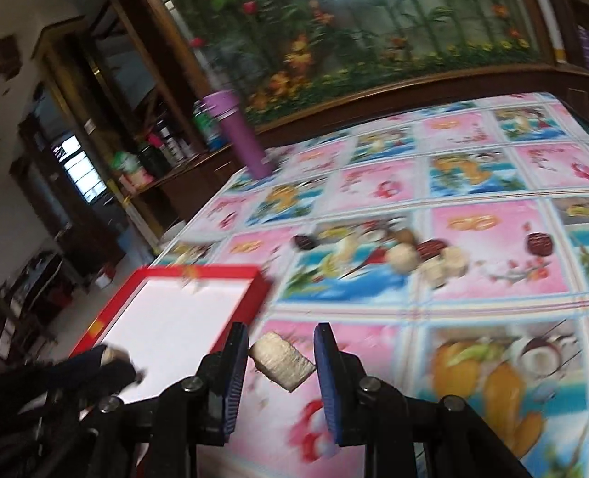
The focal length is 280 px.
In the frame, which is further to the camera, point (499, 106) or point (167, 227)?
point (167, 227)

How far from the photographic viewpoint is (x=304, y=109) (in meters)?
1.30

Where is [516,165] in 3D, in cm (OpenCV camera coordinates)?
(29.1, -10.2, 27.7)

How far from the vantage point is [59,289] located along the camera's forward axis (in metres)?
2.93

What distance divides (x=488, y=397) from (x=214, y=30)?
170.9 cm

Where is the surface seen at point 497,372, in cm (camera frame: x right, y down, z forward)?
(12.8, 8.0, 12.8)

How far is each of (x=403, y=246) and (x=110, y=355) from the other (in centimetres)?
23.3

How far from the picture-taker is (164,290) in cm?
37.5

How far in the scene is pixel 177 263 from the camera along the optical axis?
44.5 cm

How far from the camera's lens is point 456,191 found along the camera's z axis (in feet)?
0.95

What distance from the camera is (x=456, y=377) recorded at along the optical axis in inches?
5.55

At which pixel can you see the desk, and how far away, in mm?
[490,222], 229 mm

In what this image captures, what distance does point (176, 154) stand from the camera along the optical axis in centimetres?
177.3

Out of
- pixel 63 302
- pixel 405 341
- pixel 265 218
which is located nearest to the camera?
pixel 405 341

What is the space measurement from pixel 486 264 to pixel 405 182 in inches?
7.09

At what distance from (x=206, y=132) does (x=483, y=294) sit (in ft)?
5.27

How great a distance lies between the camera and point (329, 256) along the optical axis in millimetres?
298

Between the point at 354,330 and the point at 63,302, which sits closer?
the point at 354,330
